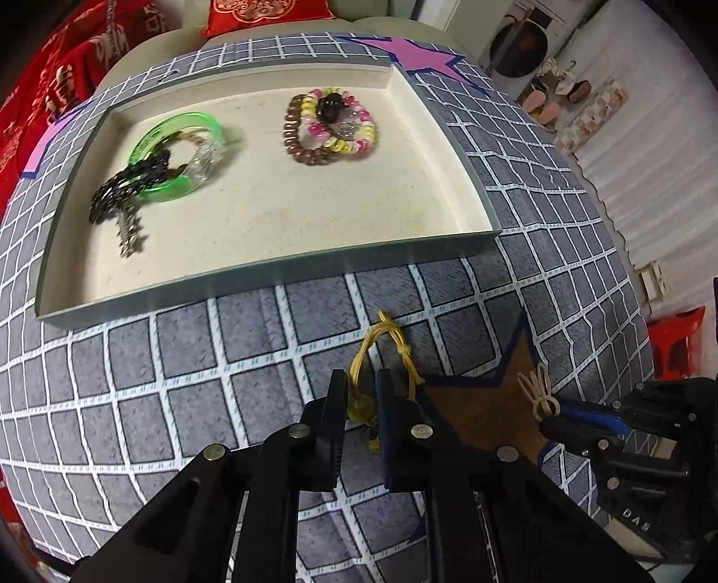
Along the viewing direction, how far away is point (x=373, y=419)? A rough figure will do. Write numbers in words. thirteen centimetres
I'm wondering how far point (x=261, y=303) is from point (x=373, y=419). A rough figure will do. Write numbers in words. eight centimetres
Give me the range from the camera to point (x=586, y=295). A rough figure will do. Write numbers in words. twenty centimetres
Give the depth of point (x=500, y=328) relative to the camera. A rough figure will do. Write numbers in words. seventeen centimetres
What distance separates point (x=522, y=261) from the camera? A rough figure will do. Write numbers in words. nineteen centimetres
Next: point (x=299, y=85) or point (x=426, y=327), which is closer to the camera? point (x=426, y=327)
